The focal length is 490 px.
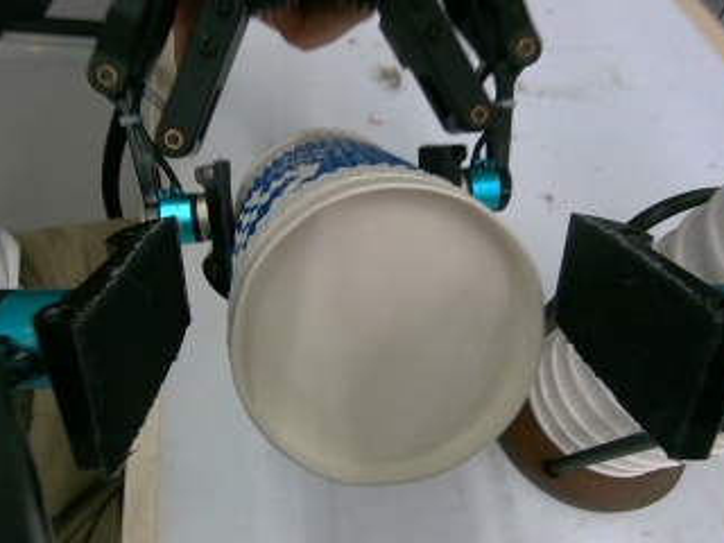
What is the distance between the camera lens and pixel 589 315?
3.51 inches

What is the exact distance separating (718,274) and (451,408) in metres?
0.113

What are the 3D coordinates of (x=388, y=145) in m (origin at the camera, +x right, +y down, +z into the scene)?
(0.018, -0.091, 0.357)

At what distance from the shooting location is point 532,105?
40.8 cm

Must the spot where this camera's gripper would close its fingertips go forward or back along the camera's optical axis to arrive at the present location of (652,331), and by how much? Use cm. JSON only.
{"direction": "back", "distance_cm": 3.7}

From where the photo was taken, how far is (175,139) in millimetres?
128

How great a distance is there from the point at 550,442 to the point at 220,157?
26.1cm

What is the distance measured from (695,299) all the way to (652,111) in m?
0.434

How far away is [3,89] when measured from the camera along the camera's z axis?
1.132m

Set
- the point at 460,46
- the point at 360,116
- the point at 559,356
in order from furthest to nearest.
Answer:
1. the point at 360,116
2. the point at 559,356
3. the point at 460,46

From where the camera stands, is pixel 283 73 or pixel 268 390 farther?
pixel 283 73

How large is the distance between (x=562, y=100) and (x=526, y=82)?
33mm

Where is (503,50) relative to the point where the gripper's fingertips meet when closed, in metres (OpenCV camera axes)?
(0.037, -0.067, 0.024)

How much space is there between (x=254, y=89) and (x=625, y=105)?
0.310 meters

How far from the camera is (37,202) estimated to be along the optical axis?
3.217 ft

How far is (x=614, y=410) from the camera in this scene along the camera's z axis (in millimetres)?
206

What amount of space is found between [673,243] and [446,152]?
9.2 centimetres

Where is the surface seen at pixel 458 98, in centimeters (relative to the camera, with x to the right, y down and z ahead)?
(2.6, -4.8, 13.6)

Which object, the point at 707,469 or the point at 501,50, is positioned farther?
the point at 707,469

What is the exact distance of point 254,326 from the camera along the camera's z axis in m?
0.081

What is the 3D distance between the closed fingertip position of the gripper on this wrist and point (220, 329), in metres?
0.173

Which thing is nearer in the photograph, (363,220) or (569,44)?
(363,220)

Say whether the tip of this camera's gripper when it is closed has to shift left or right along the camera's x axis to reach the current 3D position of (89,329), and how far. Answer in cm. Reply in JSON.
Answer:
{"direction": "left", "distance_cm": 4.0}

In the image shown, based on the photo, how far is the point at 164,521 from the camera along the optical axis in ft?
0.700

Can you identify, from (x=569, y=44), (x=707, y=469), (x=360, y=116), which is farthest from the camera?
(x=569, y=44)

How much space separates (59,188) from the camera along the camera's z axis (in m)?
1.007

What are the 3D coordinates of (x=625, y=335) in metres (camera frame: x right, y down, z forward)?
(0.042, 0.010, 0.080)
